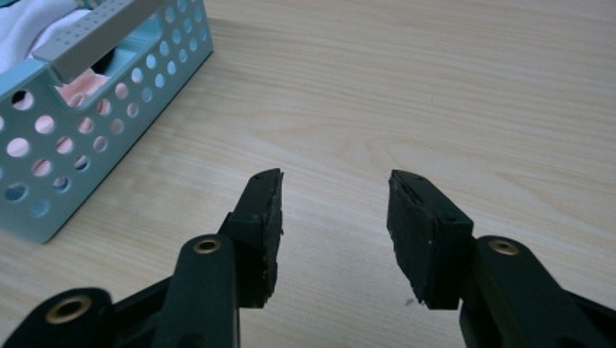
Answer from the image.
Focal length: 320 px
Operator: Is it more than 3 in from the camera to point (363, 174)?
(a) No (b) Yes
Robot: (b)
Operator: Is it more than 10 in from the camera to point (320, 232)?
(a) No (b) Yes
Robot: (a)
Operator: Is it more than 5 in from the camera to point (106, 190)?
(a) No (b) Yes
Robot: (b)
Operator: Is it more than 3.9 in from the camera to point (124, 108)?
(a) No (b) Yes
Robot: (b)
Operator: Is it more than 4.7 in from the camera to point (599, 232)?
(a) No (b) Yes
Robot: (b)
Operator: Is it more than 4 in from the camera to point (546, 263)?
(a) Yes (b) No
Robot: (a)
